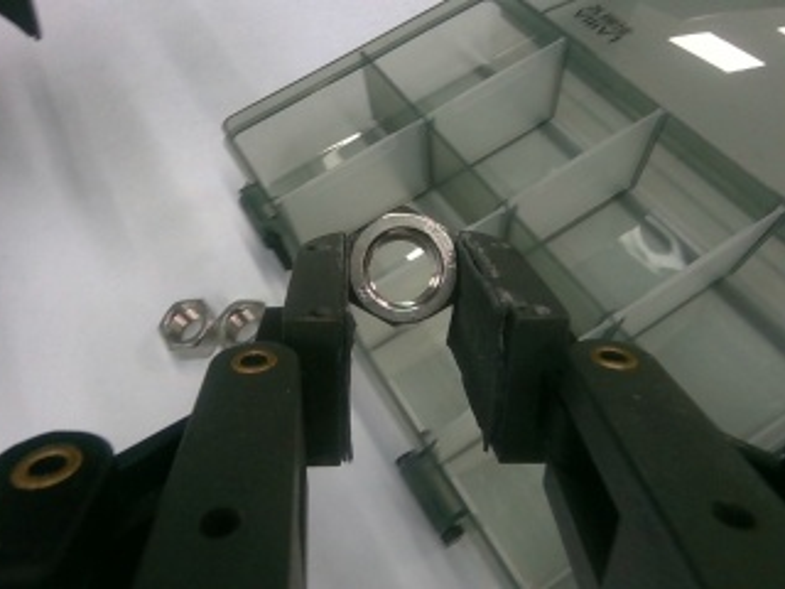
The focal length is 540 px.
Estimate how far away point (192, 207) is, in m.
0.246
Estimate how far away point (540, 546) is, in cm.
16.4
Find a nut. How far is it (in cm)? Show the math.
Location: (187, 325)
Edge pixels: (160, 328), (214, 328)
Size in the image = 214 − 160 = 54 px
Actual size ≈ 2.2 cm
Depth = focal length × actual size / size in the image = 540 × 2.2 / 54 = 22.0 cm
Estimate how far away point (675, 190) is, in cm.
20.8
